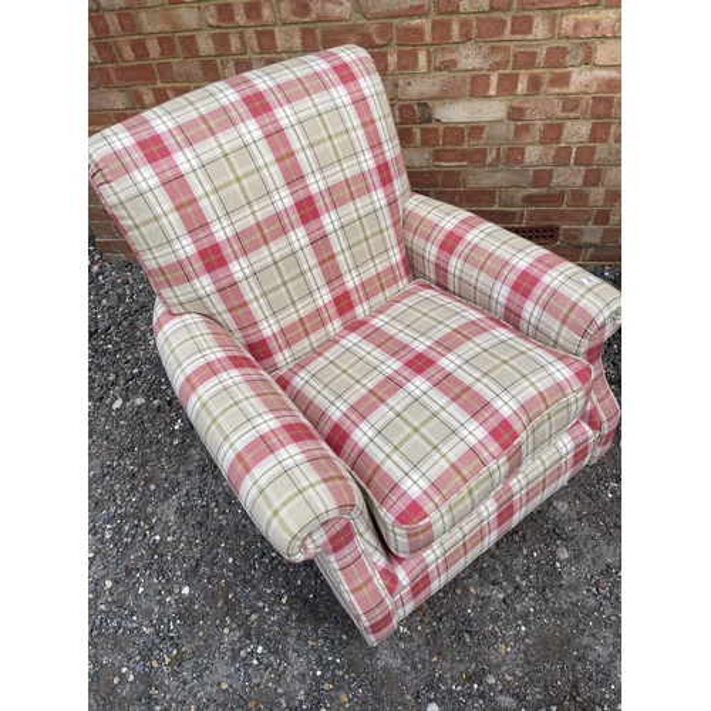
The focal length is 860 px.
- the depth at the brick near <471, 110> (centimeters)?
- 219.5 cm
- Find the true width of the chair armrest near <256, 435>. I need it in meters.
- 0.172 m
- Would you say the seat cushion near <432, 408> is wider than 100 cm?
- no
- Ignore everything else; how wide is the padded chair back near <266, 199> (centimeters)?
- 63.7 cm
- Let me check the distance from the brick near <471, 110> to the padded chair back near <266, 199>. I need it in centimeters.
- 70.5 cm
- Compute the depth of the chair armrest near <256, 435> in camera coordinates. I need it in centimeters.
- 154.4 cm
